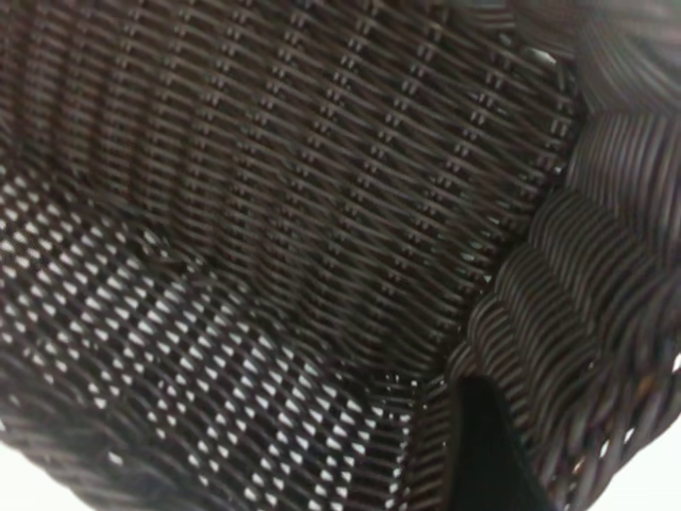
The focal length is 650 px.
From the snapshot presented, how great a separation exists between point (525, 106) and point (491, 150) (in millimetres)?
17

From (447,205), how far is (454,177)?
0.010 m

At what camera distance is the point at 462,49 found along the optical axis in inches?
8.24

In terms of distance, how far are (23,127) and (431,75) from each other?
0.587ft

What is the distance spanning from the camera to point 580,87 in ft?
0.654

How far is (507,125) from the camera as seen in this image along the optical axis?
211 millimetres

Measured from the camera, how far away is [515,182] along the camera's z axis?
215mm

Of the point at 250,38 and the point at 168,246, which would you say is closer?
the point at 250,38

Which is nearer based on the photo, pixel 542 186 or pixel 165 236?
pixel 542 186

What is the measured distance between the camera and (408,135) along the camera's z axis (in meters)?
0.224

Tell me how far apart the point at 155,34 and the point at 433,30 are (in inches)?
4.20

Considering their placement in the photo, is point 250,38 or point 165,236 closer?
point 250,38

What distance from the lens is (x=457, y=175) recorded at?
0.222 metres

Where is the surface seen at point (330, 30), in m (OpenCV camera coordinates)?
(-0.002, -0.079, 0.223)

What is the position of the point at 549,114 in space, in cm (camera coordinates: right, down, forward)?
(6.8, -4.6, 20.6)

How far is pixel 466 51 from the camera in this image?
0.209 meters

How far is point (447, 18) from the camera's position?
0.208 meters

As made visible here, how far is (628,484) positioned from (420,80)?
0.160m

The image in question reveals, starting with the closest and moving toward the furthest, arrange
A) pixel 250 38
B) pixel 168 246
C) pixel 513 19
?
pixel 513 19, pixel 250 38, pixel 168 246

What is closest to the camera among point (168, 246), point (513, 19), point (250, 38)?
point (513, 19)

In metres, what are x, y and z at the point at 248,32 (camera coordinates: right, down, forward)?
(-0.031, -0.082, 0.234)

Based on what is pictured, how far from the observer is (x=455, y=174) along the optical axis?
0.222 meters
